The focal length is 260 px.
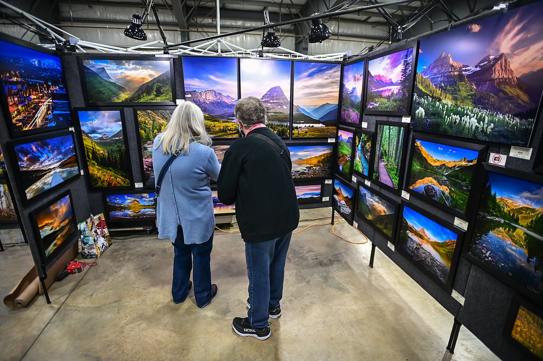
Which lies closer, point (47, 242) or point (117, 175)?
point (47, 242)

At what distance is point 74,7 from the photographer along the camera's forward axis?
5.32 m

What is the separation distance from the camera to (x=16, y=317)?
197cm

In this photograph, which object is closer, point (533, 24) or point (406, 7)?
point (533, 24)

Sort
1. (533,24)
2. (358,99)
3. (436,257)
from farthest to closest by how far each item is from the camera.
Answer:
(358,99) → (436,257) → (533,24)

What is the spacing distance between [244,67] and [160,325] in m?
2.60

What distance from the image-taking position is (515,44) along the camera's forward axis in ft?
4.06

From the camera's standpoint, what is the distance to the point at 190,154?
5.52 feet

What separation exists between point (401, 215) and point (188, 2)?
619 centimetres

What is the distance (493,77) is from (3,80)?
3010 mm

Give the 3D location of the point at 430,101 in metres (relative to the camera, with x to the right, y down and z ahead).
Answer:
(1.07, -0.53, 1.76)

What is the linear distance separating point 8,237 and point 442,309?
4351 millimetres

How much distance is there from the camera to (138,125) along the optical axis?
2.83 metres

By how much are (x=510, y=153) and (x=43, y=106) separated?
10.9 feet

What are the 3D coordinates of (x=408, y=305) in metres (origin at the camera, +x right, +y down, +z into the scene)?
(1.11, 1.01, 2.13)

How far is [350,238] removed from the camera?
3184 millimetres

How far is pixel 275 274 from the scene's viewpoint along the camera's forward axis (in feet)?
5.89

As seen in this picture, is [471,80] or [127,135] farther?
[127,135]

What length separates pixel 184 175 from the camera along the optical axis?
169 cm

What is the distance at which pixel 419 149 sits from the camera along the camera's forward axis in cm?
186

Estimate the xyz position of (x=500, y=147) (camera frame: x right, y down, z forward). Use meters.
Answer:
(1.20, -0.17, 1.36)

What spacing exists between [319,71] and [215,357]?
2937 millimetres

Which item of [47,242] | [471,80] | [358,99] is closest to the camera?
[471,80]
